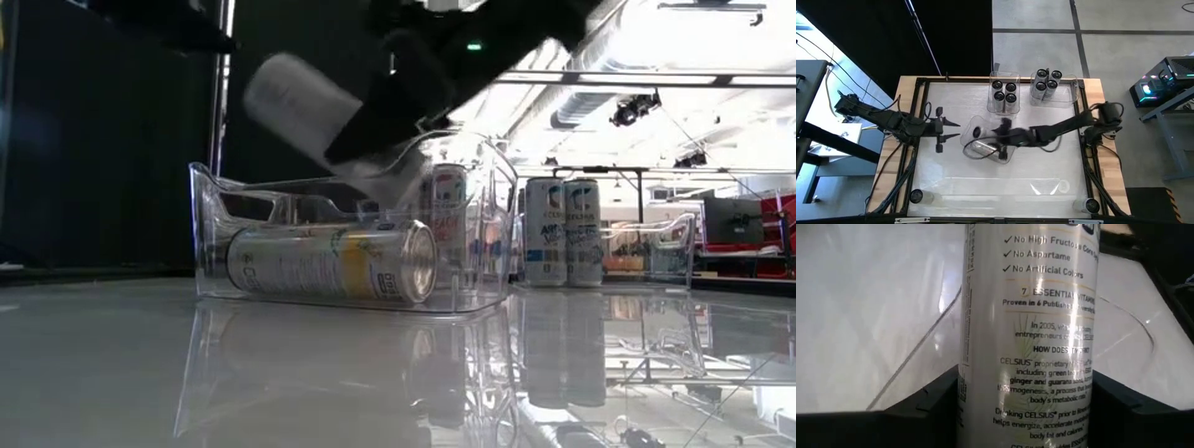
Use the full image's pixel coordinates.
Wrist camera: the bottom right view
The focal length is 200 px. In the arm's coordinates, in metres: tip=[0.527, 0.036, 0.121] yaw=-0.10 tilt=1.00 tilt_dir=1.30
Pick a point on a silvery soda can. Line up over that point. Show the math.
Silvery soda can: pixel (1032, 336)
Spot straight below the gripper: (1018, 370)
Offset right in the picture ≈ -0.012 m (as if seen from straight overhead; perspective puts the point's pixel right of the landing spot)
Offset up in the picture ≈ -0.011 m (as if seen from straight overhead; perspective puts the point's pixel above the landing spot)
Picture right, in the arm's axes = (cos(yaw), sin(yaw)) = (cos(-0.10), sin(-0.10)) = (0.995, -0.100)
Picture up, in the arm's axes = (-sin(yaw), cos(yaw)) = (0.100, 0.995)
Move = offset right · picture right + offset up · picture up = -0.012 · (0.995, -0.100) + (-0.011) · (0.100, 0.995) = (-0.013, -0.010) m
Target = tip + move = (0.527, 0.036) + (-0.013, -0.010) = (0.514, 0.026) m
Distance to move = √((-0.013)² + (-0.010)²) = 0.016 m
Already lined up (within 0.02 m)? 0.016 < 0.02, so yes
